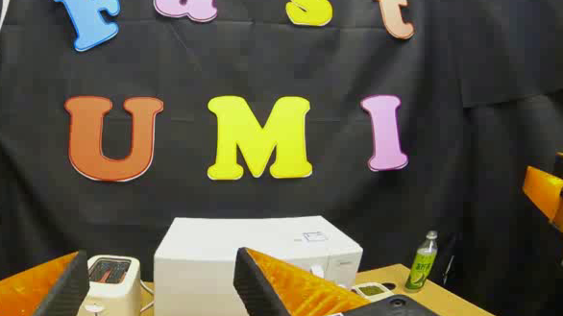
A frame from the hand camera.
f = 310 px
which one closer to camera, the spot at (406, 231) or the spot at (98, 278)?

Of the spot at (406, 231) and the spot at (98, 278), the camera is closer to the spot at (98, 278).

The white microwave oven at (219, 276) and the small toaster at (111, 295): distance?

The distance of the white microwave oven at (219, 276) from the small toaster at (111, 295) is about 19.5 cm.

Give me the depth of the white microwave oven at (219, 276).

The z-distance from the camera to the white microwave oven at (219, 276) is 49.8 cm.

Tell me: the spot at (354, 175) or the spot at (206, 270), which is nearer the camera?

Comparing the spot at (354, 175) with the spot at (206, 270), the nearer to the camera is the spot at (206, 270).

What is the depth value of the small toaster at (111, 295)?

The camera is separated from the small toaster at (111, 295) by 43.5 cm.

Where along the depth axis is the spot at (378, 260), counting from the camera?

Seen from the camera, the spot at (378, 260) lies at a depth of 105.7 cm.

